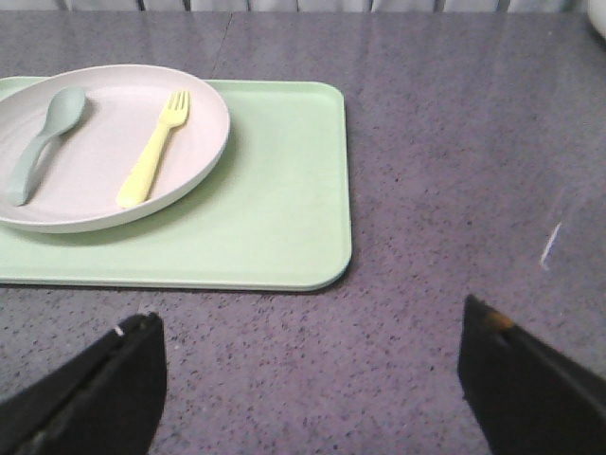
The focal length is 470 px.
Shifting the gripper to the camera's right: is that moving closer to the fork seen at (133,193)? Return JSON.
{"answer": "no"}
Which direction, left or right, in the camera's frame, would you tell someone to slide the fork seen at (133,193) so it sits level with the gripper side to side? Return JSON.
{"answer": "right"}
